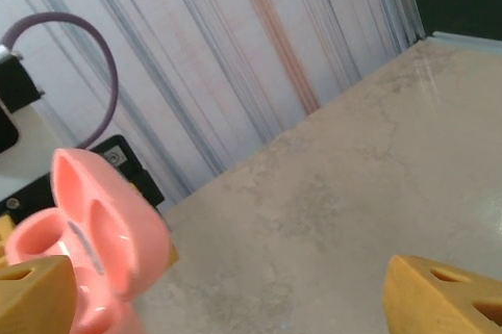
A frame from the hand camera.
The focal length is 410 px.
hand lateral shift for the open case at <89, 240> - 1.5 inches to the left
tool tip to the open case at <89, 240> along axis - 0.7 inches
